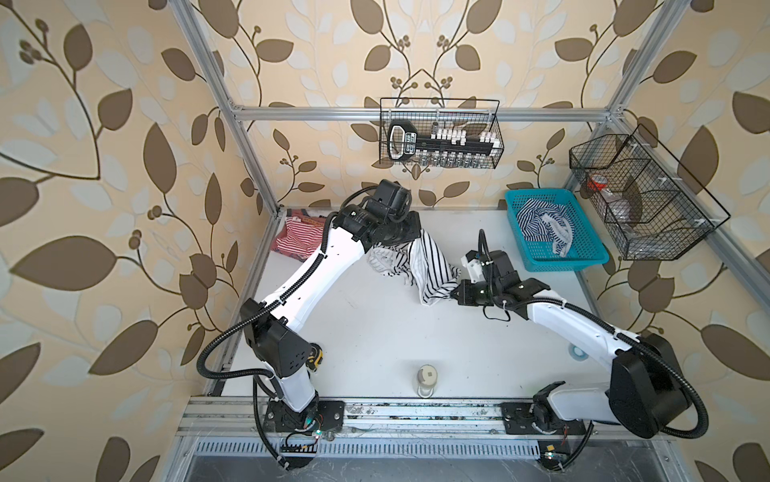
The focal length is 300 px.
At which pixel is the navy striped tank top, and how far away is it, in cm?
(538, 221), 113.8 cm
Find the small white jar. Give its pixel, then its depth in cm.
(427, 375), 72.2 cm
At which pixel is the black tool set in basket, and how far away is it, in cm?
(437, 145), 85.1 cm
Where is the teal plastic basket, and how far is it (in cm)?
(555, 231), 109.4 cm
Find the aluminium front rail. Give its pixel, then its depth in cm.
(372, 429), 74.1 cm
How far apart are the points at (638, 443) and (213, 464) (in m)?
1.059
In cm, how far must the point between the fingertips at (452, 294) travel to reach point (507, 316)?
18.5
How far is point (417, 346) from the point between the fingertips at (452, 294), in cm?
19.6
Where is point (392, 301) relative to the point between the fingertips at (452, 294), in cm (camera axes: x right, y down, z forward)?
-17.7, 4.2, 10.9
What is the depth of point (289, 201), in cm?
122.2
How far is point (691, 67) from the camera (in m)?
0.696
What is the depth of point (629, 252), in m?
0.679
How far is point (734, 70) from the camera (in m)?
0.611
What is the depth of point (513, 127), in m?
0.992
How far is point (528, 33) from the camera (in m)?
0.778
